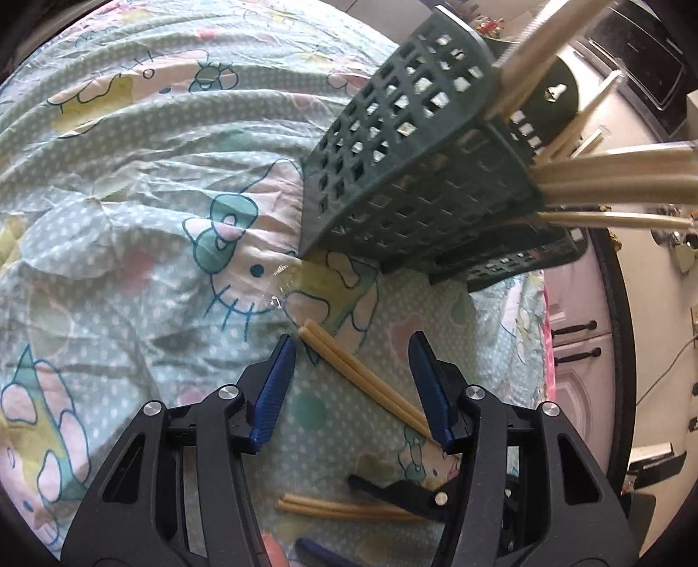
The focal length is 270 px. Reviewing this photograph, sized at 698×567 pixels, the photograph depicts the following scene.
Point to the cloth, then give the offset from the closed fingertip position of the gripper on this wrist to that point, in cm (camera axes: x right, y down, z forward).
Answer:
(131, 196), offset (-9.8, -7.2, -4.2)

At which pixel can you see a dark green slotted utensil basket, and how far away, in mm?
(419,175), 83 mm

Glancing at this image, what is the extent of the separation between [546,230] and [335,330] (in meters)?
0.13

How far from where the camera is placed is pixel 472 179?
0.08 meters

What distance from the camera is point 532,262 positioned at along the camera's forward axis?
16.9 centimetres

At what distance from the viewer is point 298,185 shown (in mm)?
147

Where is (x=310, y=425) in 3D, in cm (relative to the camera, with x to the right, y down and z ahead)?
(-1.7, 6.8, 11.0)

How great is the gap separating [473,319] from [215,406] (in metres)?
0.21

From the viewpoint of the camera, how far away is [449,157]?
7.4 cm

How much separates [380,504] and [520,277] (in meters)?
0.31

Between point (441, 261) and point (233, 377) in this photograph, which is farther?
point (441, 261)

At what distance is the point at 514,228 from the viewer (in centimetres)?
12.0

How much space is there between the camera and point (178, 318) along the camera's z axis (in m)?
0.09

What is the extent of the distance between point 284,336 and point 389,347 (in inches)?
2.60

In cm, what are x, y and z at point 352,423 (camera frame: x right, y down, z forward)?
(0.2, 7.3, 12.2)

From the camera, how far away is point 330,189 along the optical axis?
0.12m

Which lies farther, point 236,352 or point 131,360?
point 236,352

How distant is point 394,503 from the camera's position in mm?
96

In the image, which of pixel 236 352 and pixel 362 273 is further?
pixel 362 273
